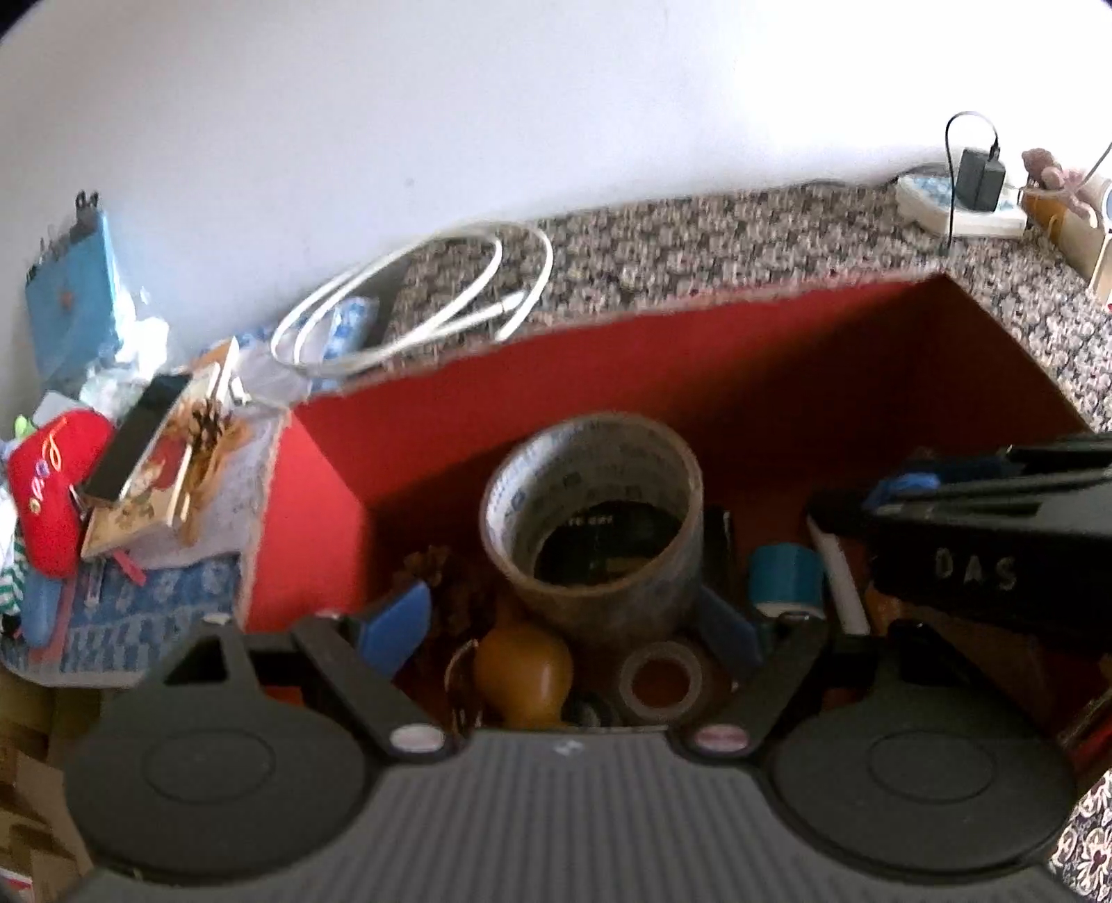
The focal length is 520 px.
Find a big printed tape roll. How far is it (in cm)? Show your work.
Position in the image: (592, 459)
Endpoints: (589, 643), (592, 414)
Size in pixels = sqrt((592 - 589)**2 + (643 - 414)**2) = 229 px
Real size ~ 9.0 cm
Distance = focal length * real size / size in pixels = 520 * 9.0 / 229 = 20.4 cm
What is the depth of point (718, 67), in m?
0.41
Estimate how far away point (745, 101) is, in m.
0.43
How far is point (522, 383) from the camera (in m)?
0.19
